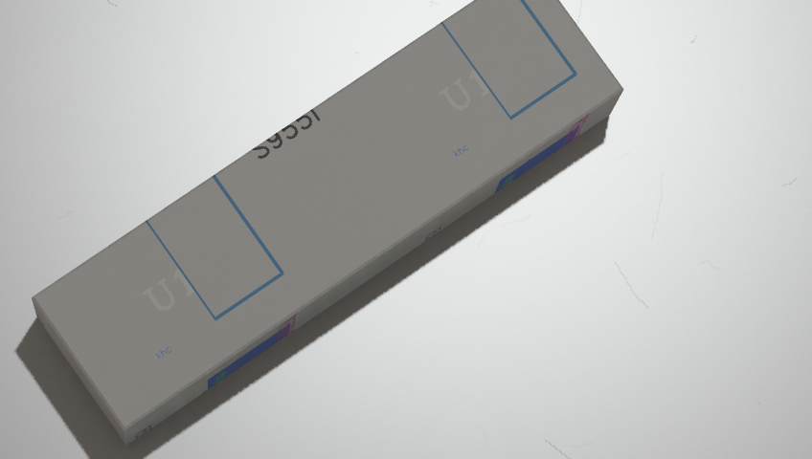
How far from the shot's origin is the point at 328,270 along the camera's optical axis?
1.003 metres

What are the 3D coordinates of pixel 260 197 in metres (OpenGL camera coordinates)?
(-0.044, 0.010, -1.006)

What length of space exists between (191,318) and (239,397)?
0.044m

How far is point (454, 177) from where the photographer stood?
1011mm

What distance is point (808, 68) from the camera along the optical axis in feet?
3.485

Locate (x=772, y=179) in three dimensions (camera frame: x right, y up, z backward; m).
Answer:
(0.117, 0.016, -1.054)

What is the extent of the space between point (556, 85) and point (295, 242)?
0.095 meters

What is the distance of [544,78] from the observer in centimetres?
101.8

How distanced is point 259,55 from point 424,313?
3.85 inches

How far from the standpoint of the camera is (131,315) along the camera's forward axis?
99.6 cm

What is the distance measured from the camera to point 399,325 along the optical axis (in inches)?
40.86

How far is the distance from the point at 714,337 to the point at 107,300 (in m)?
0.193

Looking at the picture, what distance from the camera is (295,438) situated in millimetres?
1029

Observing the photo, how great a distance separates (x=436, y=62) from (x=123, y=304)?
0.399ft

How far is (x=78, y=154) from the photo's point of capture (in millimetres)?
1042

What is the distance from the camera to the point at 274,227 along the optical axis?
39.54 inches

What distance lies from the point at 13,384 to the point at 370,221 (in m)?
0.124

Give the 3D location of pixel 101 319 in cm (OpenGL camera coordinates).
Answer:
(-9.1, -2.7, -99.6)
